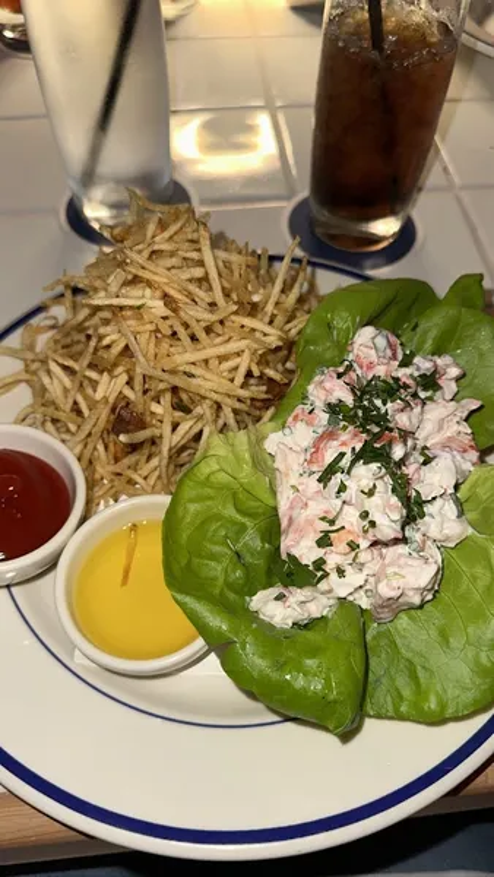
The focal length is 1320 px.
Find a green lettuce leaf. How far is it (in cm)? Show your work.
Pixel: (243, 567)
Endpoints: (190, 468), (333, 731)
Size in pixels = √((333 - 190)² + (731 - 468)²) = 299 px
True size ≈ 11.8 cm
Distance from the camera = focal length · true size / size in pixels = 1320 · 11.8 / 299 = 52.1 cm
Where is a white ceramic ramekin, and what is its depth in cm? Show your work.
Pixel: (73, 567)
Endpoints: (98, 512), (133, 676)
Size in pixels = √((133 - 98)² + (676 - 512)²) = 168 px
True size ≈ 6.9 cm
Distance from the camera = focal length · true size / size in pixels = 1320 · 6.9 / 168 = 54.2 cm
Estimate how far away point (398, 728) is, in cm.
50.6
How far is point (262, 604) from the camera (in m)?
0.51
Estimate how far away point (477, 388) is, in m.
0.56
